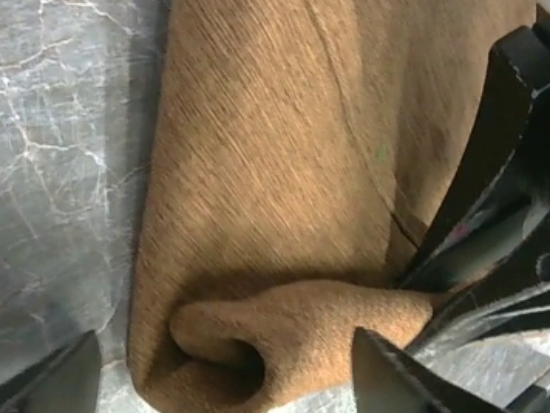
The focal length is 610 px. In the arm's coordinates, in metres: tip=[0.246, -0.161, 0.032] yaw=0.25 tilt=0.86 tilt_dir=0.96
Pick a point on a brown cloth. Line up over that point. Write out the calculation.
Brown cloth: at (337, 22)
Spot straight below the gripper: (188, 328)
Gap right in the image: about 0.056 m
Gap up in the image: about 0.075 m
Image right, in the arm's axes = (cos(yaw), sin(yaw)) = (cos(0.25), sin(0.25)) = (0.969, 0.247)
Image up, in the arm's axes = (-sin(yaw), cos(yaw)) = (-0.247, 0.969)
Move = gap right * image right + gap up * image up = 0.056 * (0.969, 0.247) + 0.075 * (-0.247, 0.969) = (0.036, 0.087) m
New position = tip + move = (0.246, -0.161) + (0.036, 0.087) = (0.282, -0.074) m
Length of the move = sqrt(0.036^2 + 0.087^2) = 0.094 m
Lined up before the move (within 0.02 m)? 0.094 >= 0.02, so no
